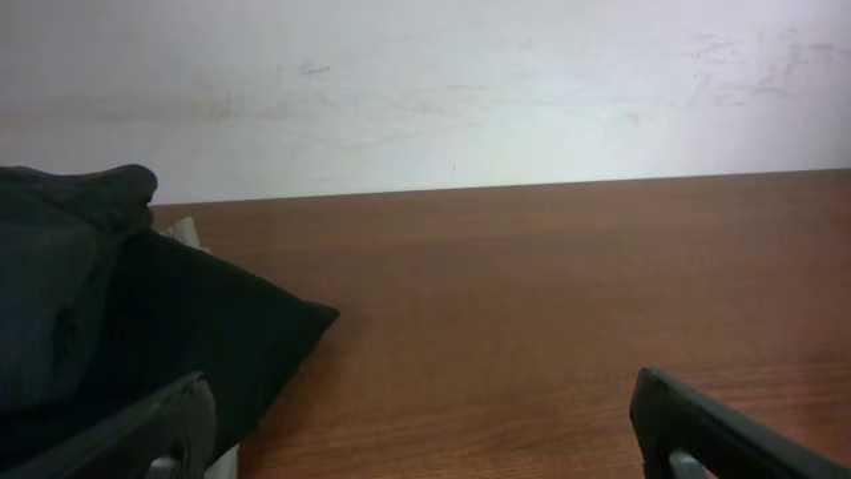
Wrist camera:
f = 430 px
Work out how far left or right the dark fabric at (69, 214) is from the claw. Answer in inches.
Looks like 8.3 inches to the left.
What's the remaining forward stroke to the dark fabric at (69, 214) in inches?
Looks like 6.3 inches.
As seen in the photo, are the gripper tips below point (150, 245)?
Yes.
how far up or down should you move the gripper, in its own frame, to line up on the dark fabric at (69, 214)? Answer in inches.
Go 1.0 inches down.
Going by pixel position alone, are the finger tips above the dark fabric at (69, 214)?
No.
